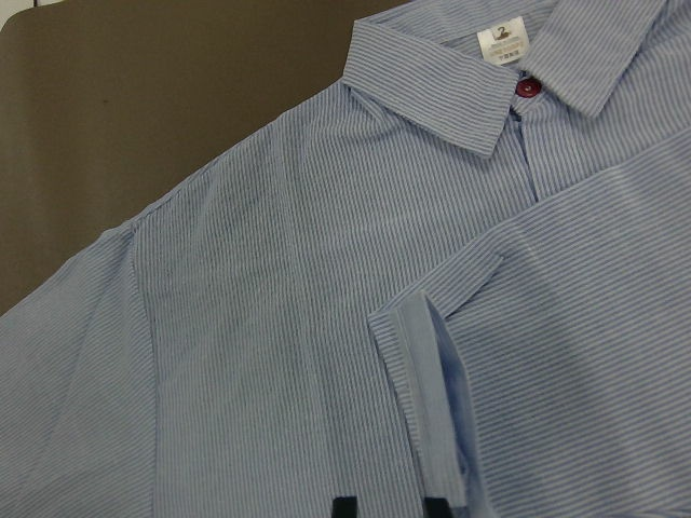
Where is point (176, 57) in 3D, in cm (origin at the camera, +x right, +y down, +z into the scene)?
(-12.6, -14.8, 36.9)

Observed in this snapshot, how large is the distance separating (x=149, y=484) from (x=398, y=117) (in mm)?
263

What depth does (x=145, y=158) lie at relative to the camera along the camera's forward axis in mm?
357

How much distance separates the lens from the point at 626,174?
0.247 metres

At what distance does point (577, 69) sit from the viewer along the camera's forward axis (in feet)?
0.874

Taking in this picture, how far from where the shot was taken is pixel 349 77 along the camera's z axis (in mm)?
309

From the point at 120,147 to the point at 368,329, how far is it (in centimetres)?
23.5

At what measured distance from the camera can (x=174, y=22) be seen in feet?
1.240

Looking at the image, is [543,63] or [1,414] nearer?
[543,63]

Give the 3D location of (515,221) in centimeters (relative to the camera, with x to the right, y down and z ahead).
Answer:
(8.7, -1.8, 25.9)

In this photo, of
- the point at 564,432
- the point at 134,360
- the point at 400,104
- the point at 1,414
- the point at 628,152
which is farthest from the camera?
the point at 1,414

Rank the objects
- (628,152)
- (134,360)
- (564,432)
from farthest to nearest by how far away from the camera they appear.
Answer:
(134,360)
(628,152)
(564,432)

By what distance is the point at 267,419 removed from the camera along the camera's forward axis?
28.1 centimetres

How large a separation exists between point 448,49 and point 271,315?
188 millimetres

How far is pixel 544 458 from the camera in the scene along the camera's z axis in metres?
0.226

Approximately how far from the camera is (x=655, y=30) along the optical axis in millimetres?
259

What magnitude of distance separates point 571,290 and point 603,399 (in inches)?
2.02

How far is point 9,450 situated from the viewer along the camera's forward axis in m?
0.337

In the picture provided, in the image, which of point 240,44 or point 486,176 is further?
point 240,44

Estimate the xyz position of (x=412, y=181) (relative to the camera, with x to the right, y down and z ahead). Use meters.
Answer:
(0.038, -0.043, 0.286)

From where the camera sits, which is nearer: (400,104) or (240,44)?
(400,104)

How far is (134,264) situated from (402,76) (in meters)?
0.212

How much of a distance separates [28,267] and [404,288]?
0.937 ft
